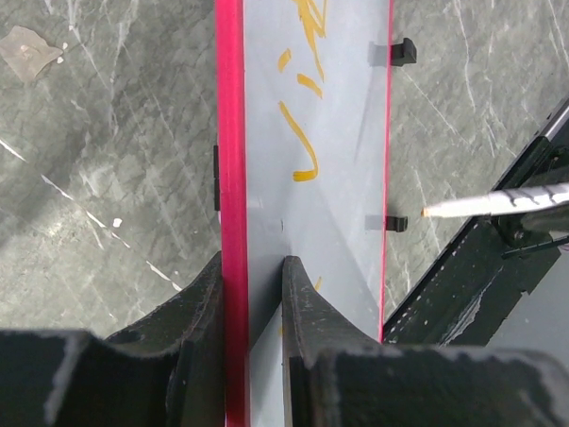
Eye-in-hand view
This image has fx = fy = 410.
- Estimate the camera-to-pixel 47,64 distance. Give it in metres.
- approx. 0.278 m
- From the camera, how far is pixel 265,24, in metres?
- approx. 0.120 m
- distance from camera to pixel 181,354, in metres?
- approx. 0.062 m
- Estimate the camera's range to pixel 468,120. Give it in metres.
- approx. 0.418 m
